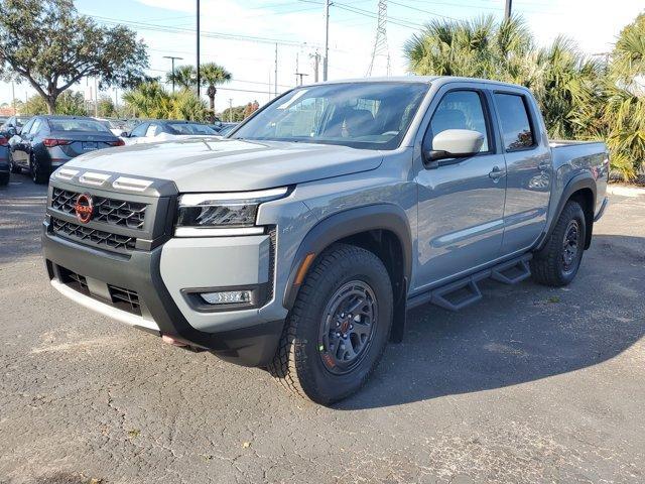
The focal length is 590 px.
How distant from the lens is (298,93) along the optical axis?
15.9 feet

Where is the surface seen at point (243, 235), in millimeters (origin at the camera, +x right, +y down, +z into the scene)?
(-378, -31, 2807)

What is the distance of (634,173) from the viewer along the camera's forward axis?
45.8 ft

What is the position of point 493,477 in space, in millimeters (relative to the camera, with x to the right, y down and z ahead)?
(823, 1133, 2832)

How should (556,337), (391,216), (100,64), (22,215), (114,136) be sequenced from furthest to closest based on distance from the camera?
(100,64) → (114,136) → (22,215) → (556,337) → (391,216)

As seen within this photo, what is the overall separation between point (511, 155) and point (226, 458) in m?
3.27

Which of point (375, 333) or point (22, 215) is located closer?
point (375, 333)

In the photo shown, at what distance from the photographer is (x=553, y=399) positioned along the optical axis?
362cm

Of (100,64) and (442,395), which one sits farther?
(100,64)

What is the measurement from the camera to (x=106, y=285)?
308cm

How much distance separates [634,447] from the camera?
3.13m

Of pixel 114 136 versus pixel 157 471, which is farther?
pixel 114 136

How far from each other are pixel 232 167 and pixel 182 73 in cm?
3607

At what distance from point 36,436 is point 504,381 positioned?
2779mm

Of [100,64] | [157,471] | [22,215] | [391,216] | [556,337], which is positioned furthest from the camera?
[100,64]

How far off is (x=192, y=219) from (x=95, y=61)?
33.6m

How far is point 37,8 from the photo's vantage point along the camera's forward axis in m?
30.2

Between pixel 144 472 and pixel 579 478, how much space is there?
2.09 metres

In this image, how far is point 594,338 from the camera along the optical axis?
466 centimetres

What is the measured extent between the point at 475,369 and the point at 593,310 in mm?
1984

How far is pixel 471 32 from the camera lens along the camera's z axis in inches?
622

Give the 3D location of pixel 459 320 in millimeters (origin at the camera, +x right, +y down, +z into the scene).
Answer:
(1154, 660, 4969)

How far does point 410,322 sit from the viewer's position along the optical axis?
489 cm
